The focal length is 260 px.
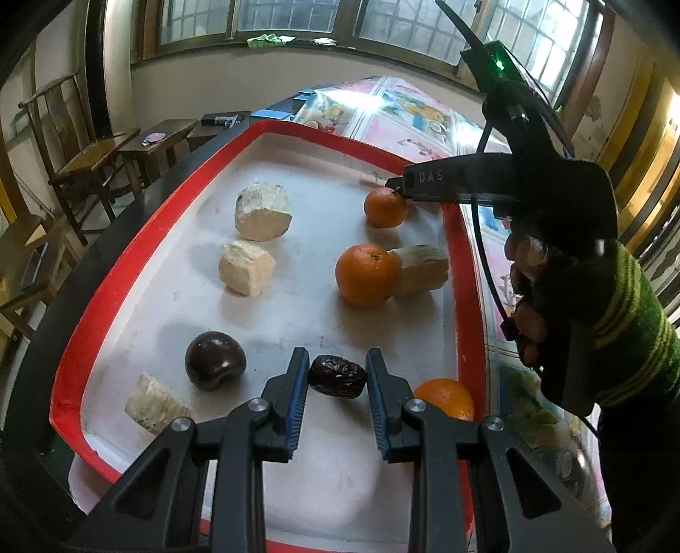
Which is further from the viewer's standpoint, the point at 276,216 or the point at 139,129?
the point at 139,129

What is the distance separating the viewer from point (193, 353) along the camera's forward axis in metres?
0.10

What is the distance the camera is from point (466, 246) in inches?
6.84

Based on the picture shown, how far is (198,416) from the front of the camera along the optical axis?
0.10m

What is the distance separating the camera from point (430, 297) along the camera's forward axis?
17.3 centimetres

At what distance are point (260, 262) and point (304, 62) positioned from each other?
1335 millimetres

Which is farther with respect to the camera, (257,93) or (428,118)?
(257,93)

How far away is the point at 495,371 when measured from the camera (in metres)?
0.15

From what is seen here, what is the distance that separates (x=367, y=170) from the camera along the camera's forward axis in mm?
244

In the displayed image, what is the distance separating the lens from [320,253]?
0.17 meters

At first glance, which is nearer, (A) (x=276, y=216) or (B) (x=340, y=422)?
(B) (x=340, y=422)

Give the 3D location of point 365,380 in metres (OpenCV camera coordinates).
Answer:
(0.013, 0.041, 0.113)

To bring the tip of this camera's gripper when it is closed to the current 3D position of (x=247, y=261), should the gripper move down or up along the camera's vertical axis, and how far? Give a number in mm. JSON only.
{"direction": "up", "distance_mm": 48}

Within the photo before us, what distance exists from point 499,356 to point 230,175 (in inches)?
10.13

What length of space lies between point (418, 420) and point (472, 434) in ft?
0.07

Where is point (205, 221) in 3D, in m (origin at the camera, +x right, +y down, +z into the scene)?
(-0.095, -0.048, 0.168)

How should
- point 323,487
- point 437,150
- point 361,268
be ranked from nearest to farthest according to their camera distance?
point 323,487 < point 361,268 < point 437,150

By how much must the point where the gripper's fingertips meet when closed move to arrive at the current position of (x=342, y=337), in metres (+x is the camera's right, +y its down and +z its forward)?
(0.003, -0.007, 0.012)

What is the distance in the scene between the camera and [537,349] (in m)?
0.11

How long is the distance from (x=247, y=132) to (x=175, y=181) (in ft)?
0.27

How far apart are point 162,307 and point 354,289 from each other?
112 millimetres

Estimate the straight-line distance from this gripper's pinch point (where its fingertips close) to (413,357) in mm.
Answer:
47

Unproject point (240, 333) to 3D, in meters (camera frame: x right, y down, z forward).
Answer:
(-0.051, 0.024, 0.131)

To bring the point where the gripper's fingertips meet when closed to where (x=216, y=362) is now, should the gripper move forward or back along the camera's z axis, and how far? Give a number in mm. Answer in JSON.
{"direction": "back", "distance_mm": 30}

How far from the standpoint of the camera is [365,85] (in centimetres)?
34.4

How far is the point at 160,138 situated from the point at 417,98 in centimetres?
104.9

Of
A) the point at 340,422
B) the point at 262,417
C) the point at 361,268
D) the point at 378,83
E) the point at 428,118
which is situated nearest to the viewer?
the point at 262,417
